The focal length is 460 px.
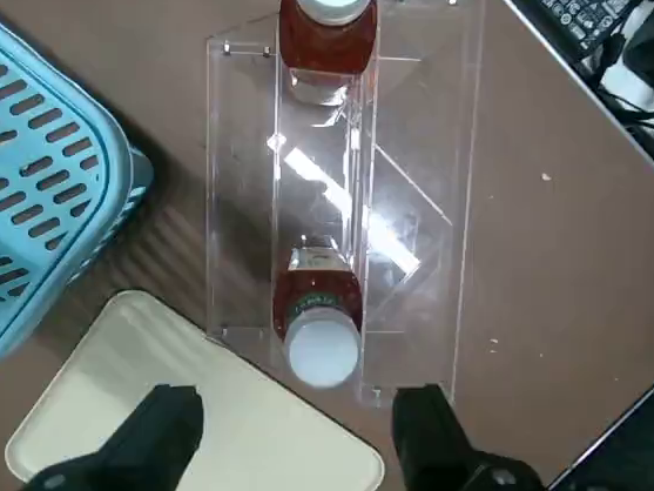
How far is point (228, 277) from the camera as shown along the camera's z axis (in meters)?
0.508

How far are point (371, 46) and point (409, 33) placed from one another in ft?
0.745

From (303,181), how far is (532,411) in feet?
1.293

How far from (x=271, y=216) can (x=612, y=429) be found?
498 millimetres

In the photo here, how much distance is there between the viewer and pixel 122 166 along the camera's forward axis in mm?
317

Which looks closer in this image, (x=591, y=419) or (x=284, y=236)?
(x=284, y=236)

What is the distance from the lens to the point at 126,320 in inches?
19.94

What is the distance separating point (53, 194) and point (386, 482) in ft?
1.665

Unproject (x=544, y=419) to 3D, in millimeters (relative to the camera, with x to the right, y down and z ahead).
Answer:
(268, 216, 553)

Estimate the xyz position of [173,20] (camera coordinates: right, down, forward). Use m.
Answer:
(-0.160, -0.234, 0.474)

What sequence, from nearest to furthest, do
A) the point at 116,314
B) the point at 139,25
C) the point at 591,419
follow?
the point at 139,25
the point at 116,314
the point at 591,419

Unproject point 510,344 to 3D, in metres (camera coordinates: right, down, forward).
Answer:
(0.219, 0.119, 0.538)

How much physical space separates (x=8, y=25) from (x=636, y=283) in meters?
0.752

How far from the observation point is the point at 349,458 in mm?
541

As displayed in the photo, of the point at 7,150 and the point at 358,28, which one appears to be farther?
the point at 7,150

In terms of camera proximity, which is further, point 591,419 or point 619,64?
point 591,419

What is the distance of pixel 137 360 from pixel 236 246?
6.83 inches

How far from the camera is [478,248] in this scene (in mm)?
522

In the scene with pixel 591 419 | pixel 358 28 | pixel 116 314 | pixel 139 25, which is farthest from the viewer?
pixel 591 419

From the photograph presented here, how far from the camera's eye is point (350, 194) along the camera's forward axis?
1.644 ft

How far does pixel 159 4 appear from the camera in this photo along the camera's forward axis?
0.471m

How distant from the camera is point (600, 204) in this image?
525mm

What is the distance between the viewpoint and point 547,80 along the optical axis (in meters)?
0.504
